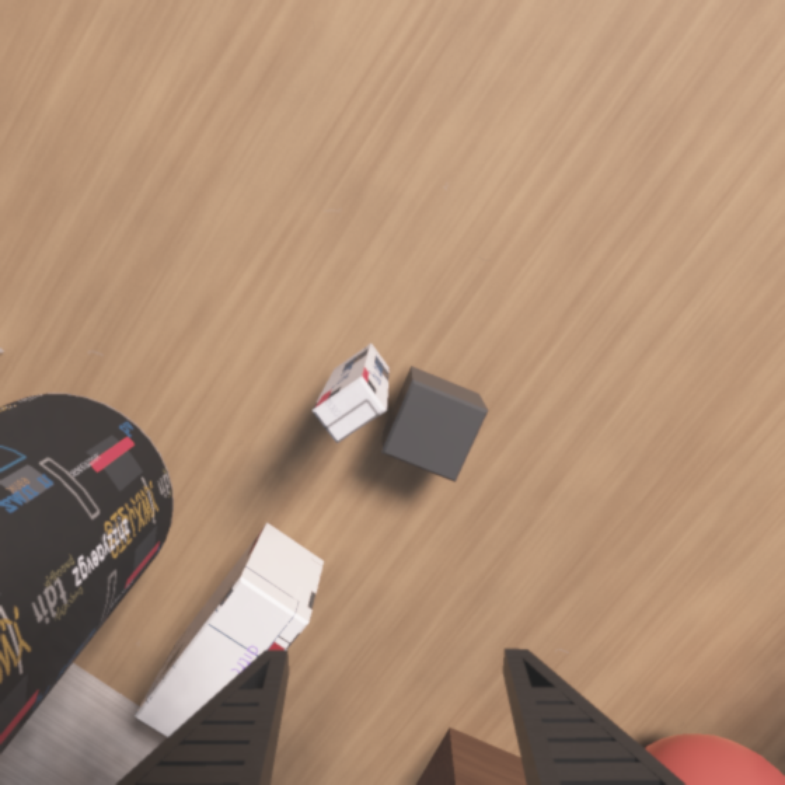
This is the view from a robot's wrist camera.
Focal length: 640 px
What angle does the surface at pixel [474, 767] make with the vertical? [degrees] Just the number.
0

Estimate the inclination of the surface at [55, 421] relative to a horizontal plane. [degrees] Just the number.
90

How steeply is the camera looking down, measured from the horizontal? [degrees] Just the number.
77

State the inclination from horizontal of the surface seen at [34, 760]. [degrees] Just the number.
90

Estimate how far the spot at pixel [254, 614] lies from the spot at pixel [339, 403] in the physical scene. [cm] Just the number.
8

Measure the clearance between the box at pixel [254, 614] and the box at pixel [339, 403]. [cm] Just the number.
6

